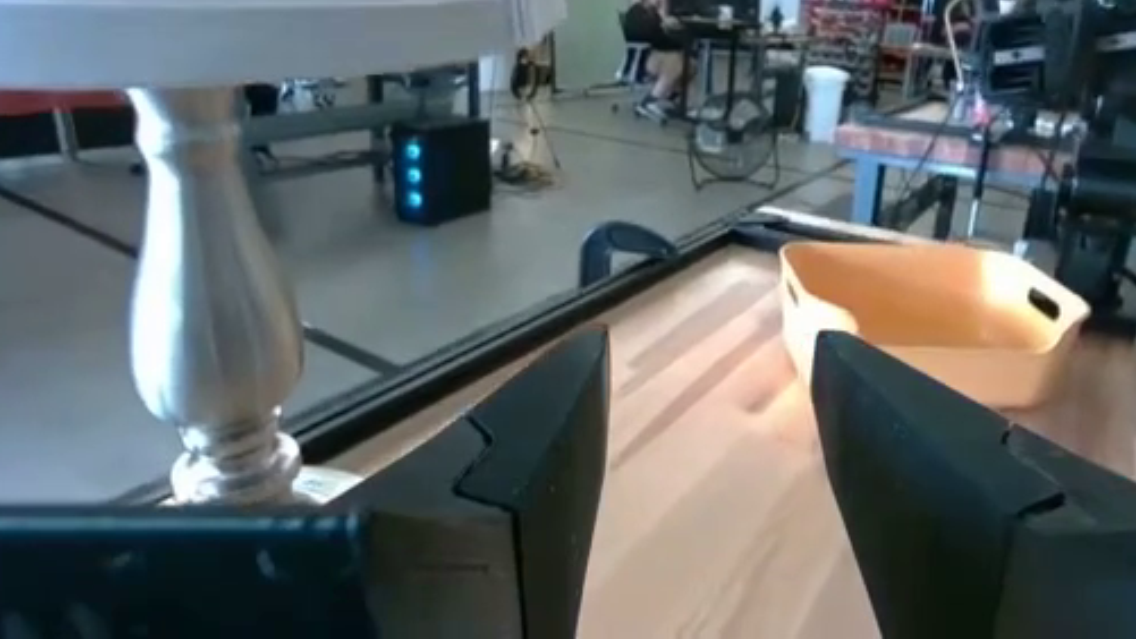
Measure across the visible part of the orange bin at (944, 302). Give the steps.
Physical span: about 20.5 cm
Opposite edges: (781, 299), (1075, 339)
Span in pixels = sqrt((1075 - 781)^2 + (339 - 299)^2) = 297 px
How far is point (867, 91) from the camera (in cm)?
492.7
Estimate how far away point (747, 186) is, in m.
4.333
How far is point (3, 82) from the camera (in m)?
0.137
